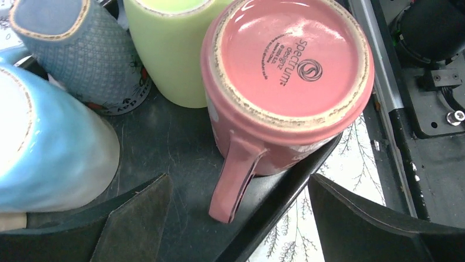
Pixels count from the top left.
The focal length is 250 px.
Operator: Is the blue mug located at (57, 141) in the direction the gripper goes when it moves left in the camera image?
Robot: yes
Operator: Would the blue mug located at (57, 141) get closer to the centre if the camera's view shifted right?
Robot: no
